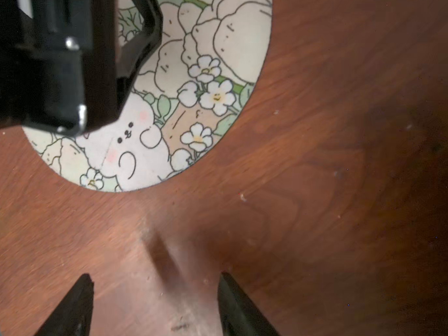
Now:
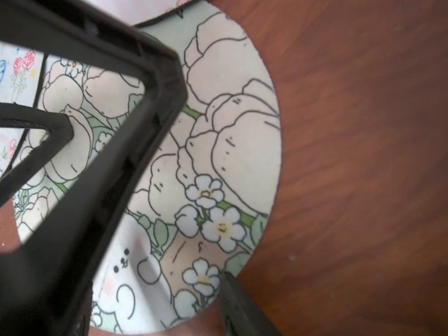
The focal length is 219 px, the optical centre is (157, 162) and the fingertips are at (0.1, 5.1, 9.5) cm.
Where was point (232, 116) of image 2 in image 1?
[234, 6]
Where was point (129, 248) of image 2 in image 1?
[133, 121]
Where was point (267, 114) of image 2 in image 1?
[263, 4]
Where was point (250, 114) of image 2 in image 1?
[249, 4]
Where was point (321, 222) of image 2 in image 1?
[301, 84]
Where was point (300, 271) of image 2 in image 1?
[281, 121]
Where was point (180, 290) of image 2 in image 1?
[177, 150]
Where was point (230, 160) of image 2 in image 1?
[228, 42]
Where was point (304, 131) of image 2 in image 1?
[296, 14]
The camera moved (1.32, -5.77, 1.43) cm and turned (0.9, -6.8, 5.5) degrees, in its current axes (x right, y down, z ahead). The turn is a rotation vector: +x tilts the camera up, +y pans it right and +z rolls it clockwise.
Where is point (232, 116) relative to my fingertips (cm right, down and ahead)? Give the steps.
In image 1: (234, 6)
Lens distortion: small, but non-square pixels can throw off triangulation
Depth by eye ≈ 9.3 cm
Right of the camera ≈ 3.2 cm
Down from the camera ≈ -1.8 cm
From the fingertips = (right, down, depth) − fingertips = (3.2, -1.8, 9.3) − (0.1, 5.1, 9.5) = (3.1, -6.9, -0.2) cm
Between the fingers? no
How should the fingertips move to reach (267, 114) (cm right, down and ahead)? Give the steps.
In image 1: (263, 4)
Lens distortion: small, but non-square pixels can throw off triangulation
Depth by eye ≈ 8.7 cm
Right of the camera = (x − centre x) × depth / focal length = (267 − 157) × 8.7 / 219 = 4.4 cm
Down from the camera = (y − centre y) × depth / focal length = (114 − 162) × 8.7 / 219 = -1.9 cm
From the fingertips = (right, down, depth) − fingertips = (4.4, -1.9, 8.7) − (0.1, 5.1, 9.5) = (4.3, -7.0, -0.8) cm
Between the fingers? no
